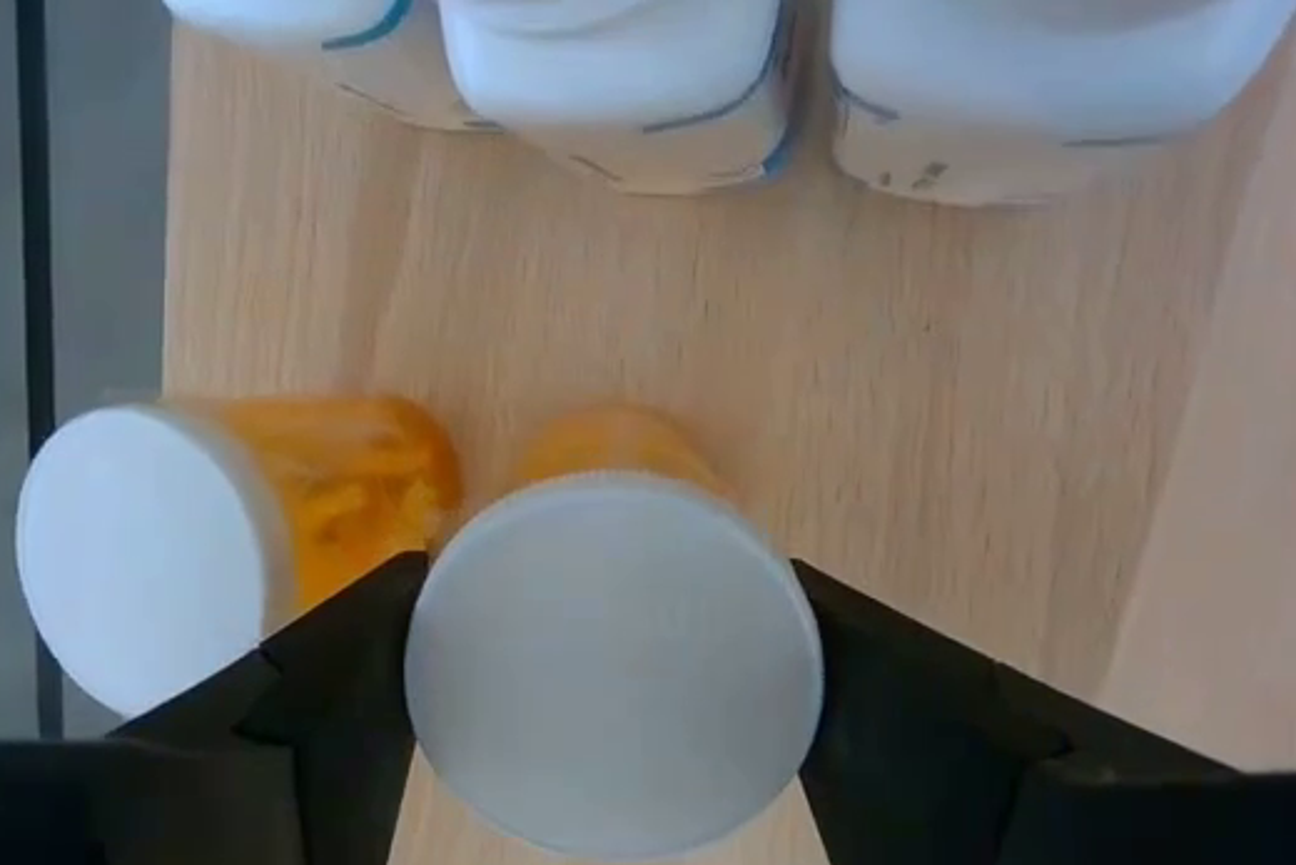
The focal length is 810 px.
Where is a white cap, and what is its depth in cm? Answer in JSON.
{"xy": [614, 649], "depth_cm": 8.4}
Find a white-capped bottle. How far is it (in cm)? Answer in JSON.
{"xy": [365, 41], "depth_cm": 9.7}
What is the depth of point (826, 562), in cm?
14.1
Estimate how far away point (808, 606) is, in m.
0.081
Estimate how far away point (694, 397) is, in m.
0.144
